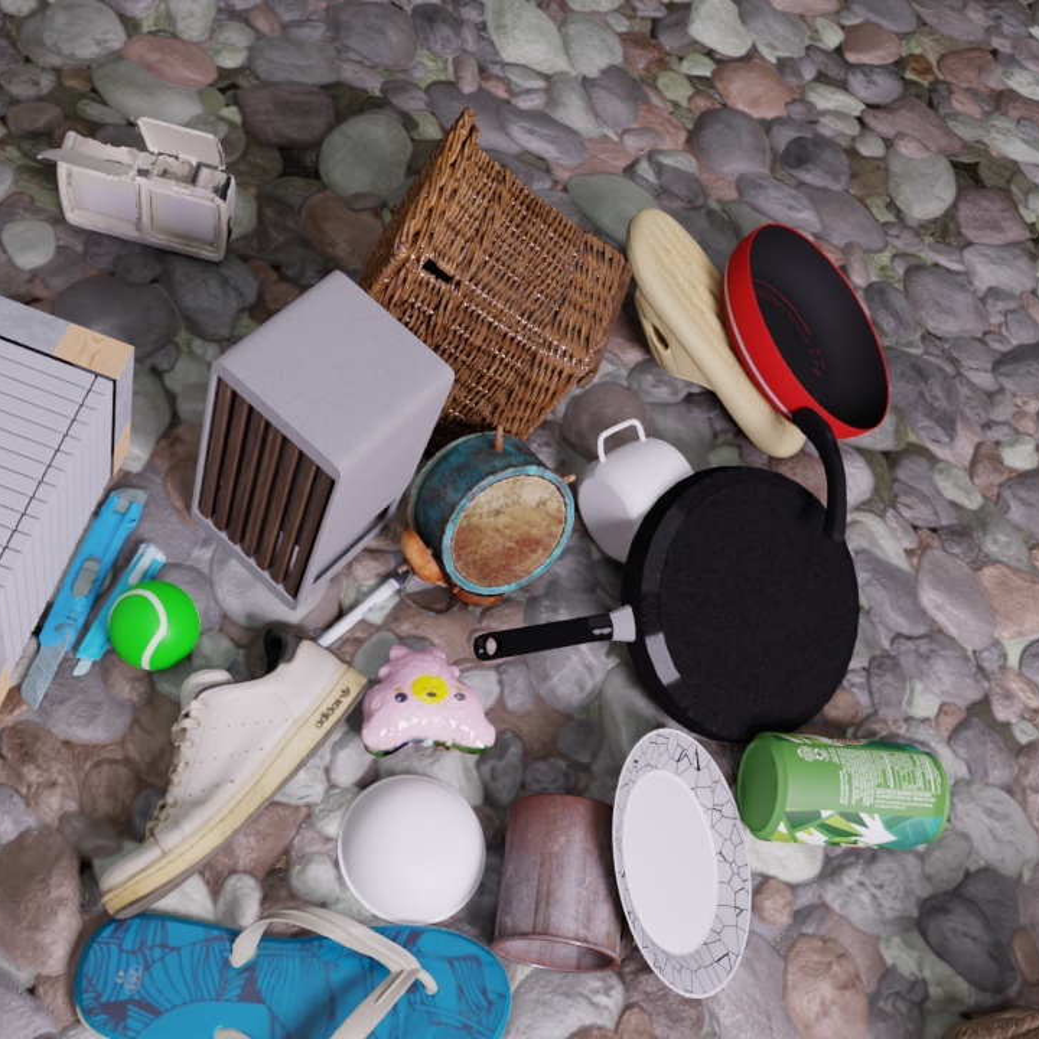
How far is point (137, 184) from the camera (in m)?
1.040
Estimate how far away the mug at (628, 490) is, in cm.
109.8
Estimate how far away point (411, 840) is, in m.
0.931
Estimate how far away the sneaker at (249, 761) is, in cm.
91.6
